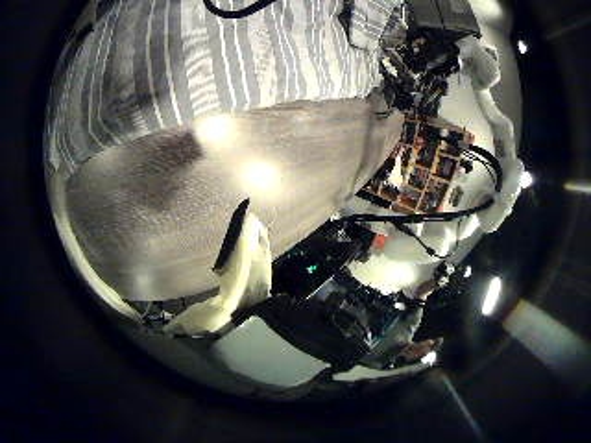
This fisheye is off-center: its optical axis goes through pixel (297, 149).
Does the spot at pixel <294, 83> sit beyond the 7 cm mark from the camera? yes
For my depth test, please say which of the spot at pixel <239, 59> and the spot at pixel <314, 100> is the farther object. the spot at pixel <314, 100>
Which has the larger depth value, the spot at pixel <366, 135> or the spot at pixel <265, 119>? the spot at pixel <366, 135>
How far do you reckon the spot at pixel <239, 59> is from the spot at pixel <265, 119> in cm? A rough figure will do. 7 cm
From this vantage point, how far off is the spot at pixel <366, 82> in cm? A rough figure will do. 28 cm
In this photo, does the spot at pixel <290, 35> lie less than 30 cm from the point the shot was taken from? yes
